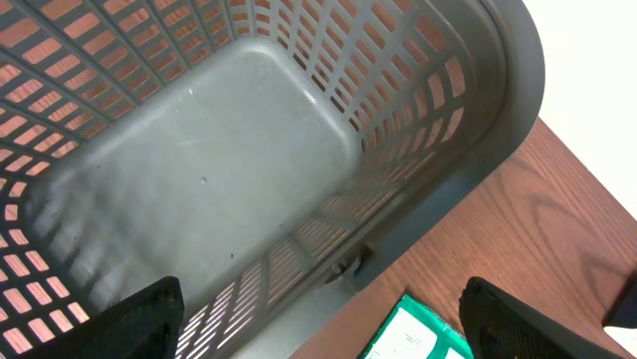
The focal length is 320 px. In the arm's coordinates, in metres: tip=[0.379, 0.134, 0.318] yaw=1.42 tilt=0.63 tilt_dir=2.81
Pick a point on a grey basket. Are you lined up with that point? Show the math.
Grey basket: at (215, 180)
Going straight down, the gripper lands at: (286, 247)
Error right in the picture ≈ -0.091 m
Error up in the picture ≈ 0.081 m
Picture right, in the arm's axes = (cos(yaw), sin(yaw)) = (cos(1.42), sin(1.42)) = (0.150, 0.989)
Picture up, in the arm's axes = (-sin(yaw), cos(yaw)) = (-0.989, 0.150)
Move = error right × picture right + error up × picture up = -0.091 × (0.150, 0.989) + 0.081 × (-0.989, 0.150) = (-0.094, -0.078) m
Target = tip + move = (0.379, 0.134) + (-0.094, -0.078) = (0.285, 0.056) m
Distance to move = √((-0.094)² + (-0.078)²) = 0.122 m
Lined up (within 0.02 m)? 0.122 ≥ 0.02, so no
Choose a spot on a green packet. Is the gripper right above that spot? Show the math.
Green packet: at (414, 335)
Going straight down, the gripper lands at: (286, 247)
Error right in the picture ≈ 0.164 m
Error up in the picture ≈ -0.109 m
Picture right, in the arm's axes = (cos(yaw), sin(yaw)) = (cos(1.42), sin(1.42)) = (0.150, 0.989)
Picture up, in the arm's axes = (-sin(yaw), cos(yaw)) = (-0.989, 0.150)
Move = error right × picture right + error up × picture up = 0.164 × (0.150, 0.989) + (-0.109) × (-0.989, 0.150) = (0.132, 0.146) m
Target = tip + move = (0.379, 0.134) + (0.132, 0.146) = (0.511, 0.280) m
Distance to move = √(0.132² + 0.146²) = 0.197 m
Lined up (within 0.02 m)? 0.197 ≥ 0.02, so no
